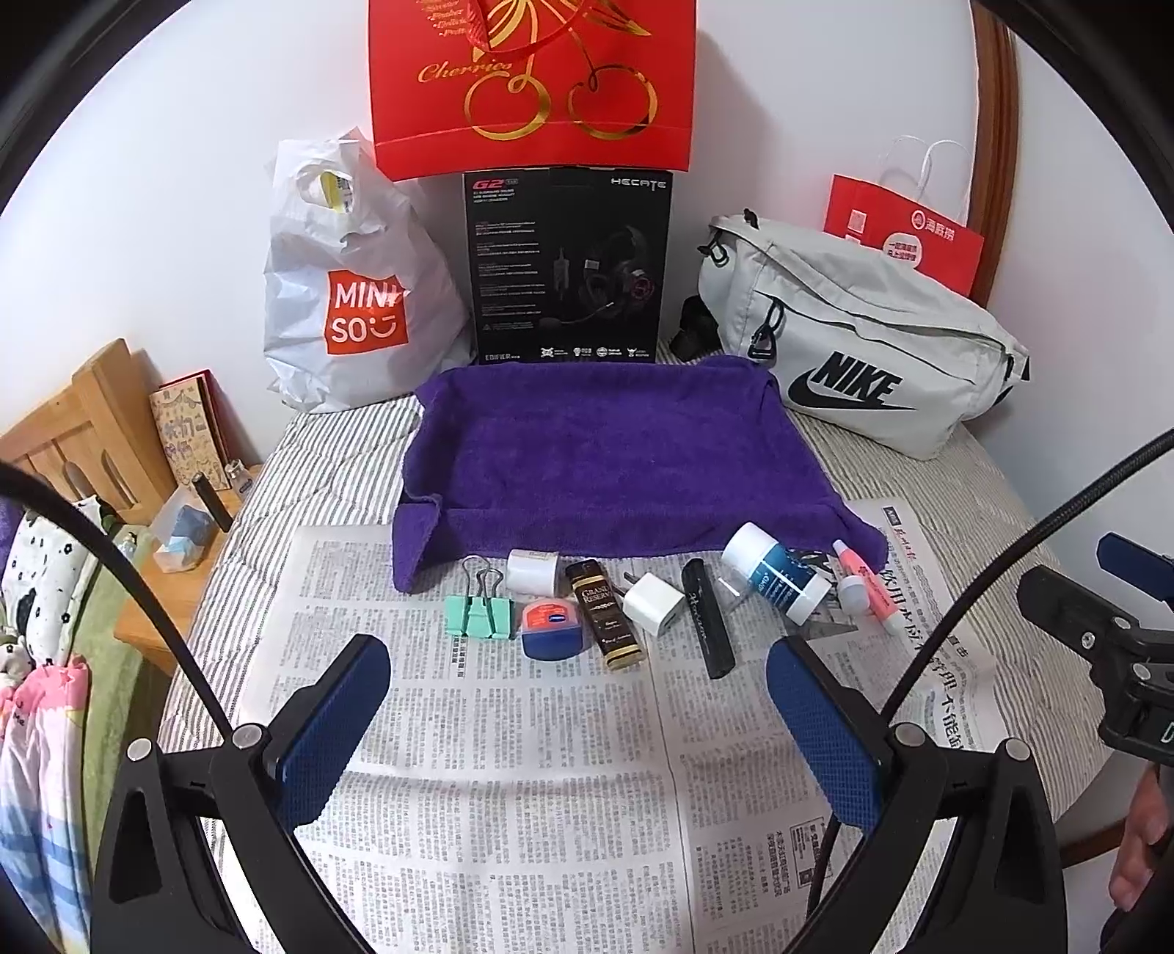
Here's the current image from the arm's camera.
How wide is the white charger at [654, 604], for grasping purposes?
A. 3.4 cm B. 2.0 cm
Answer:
A
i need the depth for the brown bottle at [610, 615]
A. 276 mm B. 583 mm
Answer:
A
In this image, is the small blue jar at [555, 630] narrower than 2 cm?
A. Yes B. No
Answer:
B
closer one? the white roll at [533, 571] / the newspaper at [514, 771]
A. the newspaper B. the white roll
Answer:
A
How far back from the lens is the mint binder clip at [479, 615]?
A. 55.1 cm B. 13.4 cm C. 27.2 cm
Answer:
C
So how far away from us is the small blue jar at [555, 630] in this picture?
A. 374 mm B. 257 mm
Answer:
B
